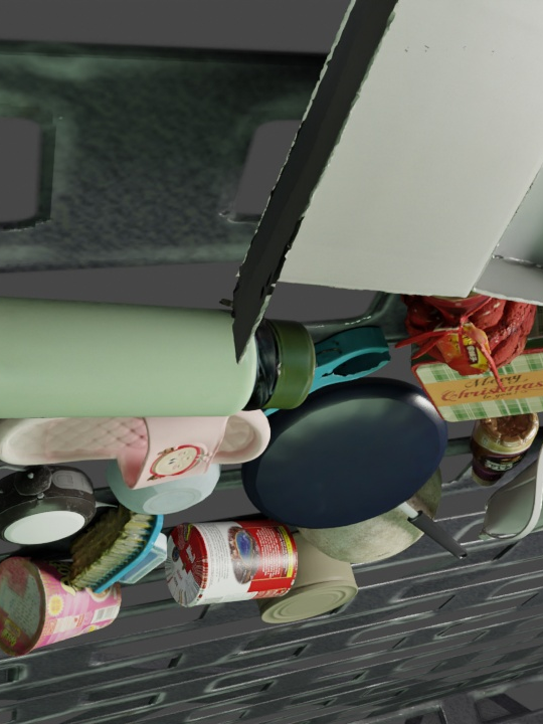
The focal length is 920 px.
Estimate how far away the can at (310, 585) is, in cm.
114.5
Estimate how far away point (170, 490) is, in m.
0.81
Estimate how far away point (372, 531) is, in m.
0.99
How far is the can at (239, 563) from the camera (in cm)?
99.5
